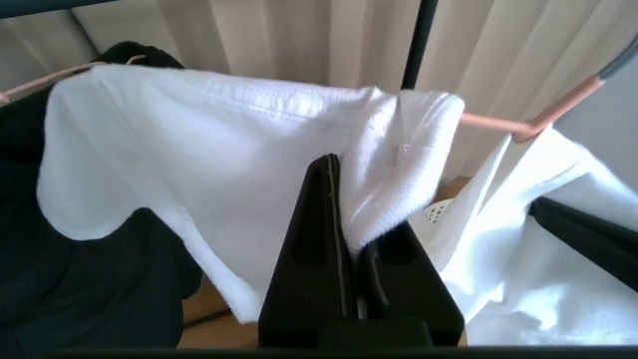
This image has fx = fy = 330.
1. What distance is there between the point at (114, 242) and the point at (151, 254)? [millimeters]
83 mm
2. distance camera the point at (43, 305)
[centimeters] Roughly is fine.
34 cm
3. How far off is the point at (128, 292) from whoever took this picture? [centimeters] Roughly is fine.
44 cm
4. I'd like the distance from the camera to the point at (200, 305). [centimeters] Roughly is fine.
124 cm
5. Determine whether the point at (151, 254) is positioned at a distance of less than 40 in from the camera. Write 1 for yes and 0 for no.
1
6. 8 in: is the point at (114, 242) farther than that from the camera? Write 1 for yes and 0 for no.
1
